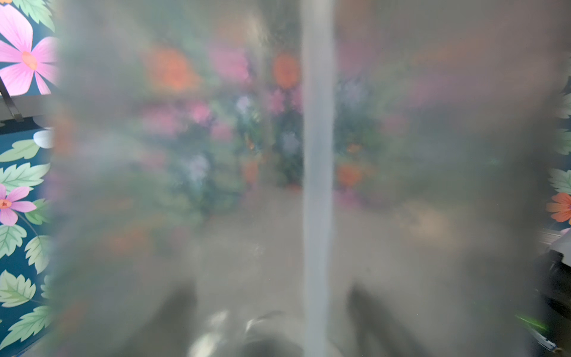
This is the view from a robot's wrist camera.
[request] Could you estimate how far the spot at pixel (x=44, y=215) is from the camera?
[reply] 16.6 inches
